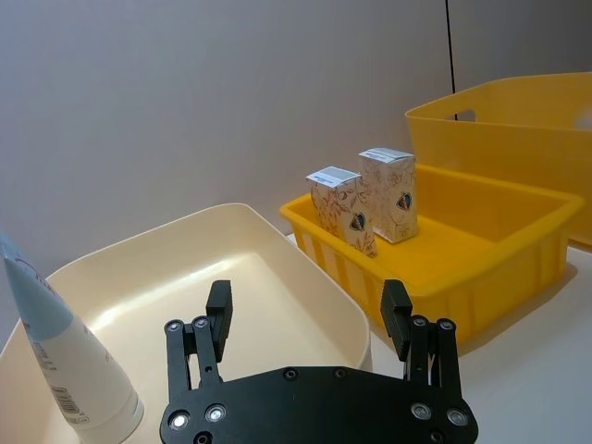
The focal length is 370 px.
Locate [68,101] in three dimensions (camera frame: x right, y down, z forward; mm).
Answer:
(-241, -131, 384)

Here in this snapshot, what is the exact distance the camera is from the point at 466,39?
55.4 centimetres

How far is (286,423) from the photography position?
0.112m

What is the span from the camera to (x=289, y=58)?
1.510 ft

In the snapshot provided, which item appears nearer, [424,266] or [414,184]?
[424,266]

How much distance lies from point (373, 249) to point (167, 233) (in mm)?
253

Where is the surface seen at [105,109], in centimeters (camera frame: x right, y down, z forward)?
(-20.9, -12.6, 40.0)

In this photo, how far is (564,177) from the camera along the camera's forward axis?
1.061 ft

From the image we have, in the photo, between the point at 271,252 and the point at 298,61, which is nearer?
the point at 271,252

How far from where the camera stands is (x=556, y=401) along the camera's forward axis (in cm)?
22.3

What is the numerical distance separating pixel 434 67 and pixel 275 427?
57.2 cm

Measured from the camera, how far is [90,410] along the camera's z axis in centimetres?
25.4

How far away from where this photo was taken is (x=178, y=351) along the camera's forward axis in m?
0.149

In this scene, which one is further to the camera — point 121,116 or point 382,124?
point 382,124

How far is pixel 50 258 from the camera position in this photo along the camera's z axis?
42.4 cm

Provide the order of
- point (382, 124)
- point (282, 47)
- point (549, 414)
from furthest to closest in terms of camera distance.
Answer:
point (382, 124) → point (282, 47) → point (549, 414)

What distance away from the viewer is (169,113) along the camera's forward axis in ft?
1.398

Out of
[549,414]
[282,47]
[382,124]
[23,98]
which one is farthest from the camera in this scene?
[382,124]

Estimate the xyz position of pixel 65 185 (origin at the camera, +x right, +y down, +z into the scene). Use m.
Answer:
(-0.259, -0.043, 0.407)

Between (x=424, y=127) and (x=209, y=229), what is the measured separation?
306mm

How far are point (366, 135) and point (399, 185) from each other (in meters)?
0.168

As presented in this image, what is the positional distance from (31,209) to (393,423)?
17.40 inches

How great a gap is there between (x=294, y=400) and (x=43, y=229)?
0.415 meters
